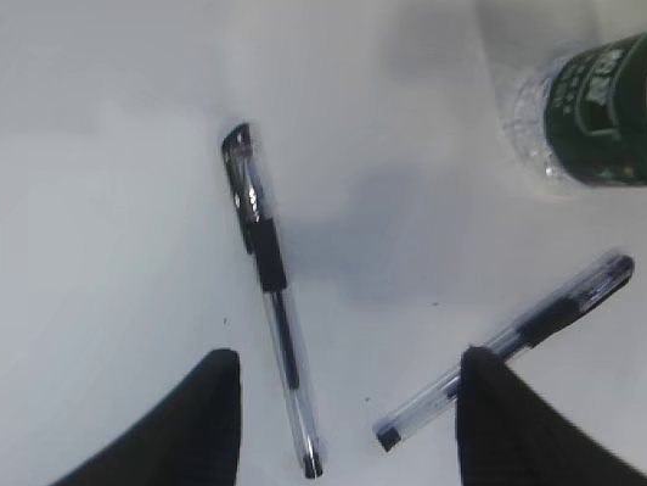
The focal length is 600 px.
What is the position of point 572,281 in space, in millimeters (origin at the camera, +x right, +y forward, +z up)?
(120, 288, -19)

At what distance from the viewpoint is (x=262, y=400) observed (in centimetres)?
25.1

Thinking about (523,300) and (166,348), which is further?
(523,300)

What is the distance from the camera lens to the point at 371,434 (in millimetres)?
266

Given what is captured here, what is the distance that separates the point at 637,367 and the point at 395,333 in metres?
0.14

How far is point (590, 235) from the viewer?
28.9cm

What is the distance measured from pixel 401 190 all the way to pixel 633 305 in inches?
5.46

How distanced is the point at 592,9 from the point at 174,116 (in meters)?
0.20

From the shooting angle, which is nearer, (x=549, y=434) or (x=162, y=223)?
(x=549, y=434)

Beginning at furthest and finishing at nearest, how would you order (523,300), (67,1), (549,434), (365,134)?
(523,300), (365,134), (67,1), (549,434)

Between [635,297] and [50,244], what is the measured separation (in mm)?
269

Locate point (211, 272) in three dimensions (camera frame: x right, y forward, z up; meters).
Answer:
(-0.045, 0.241, -0.012)

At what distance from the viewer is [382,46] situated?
252 mm

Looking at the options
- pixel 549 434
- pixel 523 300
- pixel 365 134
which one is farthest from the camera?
pixel 523 300

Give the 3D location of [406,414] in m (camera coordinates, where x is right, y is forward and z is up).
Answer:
(0.038, 0.270, -0.077)

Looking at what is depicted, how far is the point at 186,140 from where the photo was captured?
23.4cm

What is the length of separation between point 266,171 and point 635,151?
5.37 inches

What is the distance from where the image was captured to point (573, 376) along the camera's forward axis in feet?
0.96

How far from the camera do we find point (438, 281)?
0.880ft

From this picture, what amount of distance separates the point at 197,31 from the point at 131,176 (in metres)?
0.06

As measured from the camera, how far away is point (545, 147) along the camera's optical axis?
25.1 centimetres

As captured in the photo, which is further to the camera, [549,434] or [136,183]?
[136,183]

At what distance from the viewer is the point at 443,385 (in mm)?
274
